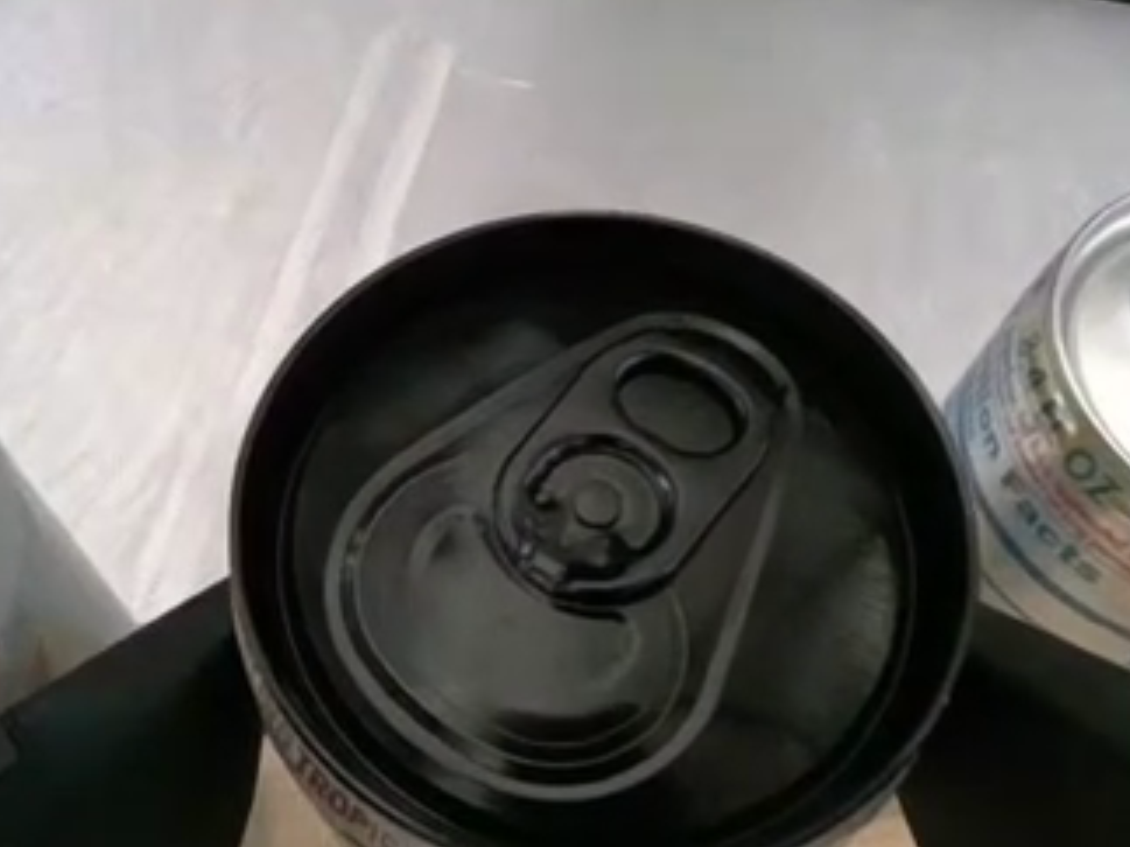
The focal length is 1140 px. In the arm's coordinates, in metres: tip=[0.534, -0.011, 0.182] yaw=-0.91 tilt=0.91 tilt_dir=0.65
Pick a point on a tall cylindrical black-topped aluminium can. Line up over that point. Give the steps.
Tall cylindrical black-topped aluminium can: at (599, 572)
Spot straight below the gripper: (554, 622)
Gap right in the image: about 0.001 m
Gap up in the image: about -0.006 m, ignoring height (the point only appears above the landing spot because of the viewpoint)
Image right, in the arm's axes = (cos(yaw), sin(yaw)) = (cos(-0.91), sin(-0.91)) = (0.614, -0.790)
Image up, in the arm's axes = (-sin(yaw), cos(yaw)) = (0.790, 0.614)
Move = gap right * image right + gap up * image up = 0.001 * (0.614, -0.790) + (-0.006) * (0.790, 0.614) = (-0.004, -0.004) m
New position = tip + move = (0.534, -0.011) + (-0.004, -0.004) = (0.530, -0.015) m
Length of the move = sqrt((-0.004)^2 + (-0.004)^2) = 0.006 m
Lined up before the move (within 0.02 m)? 0.006 < 0.02, so yes
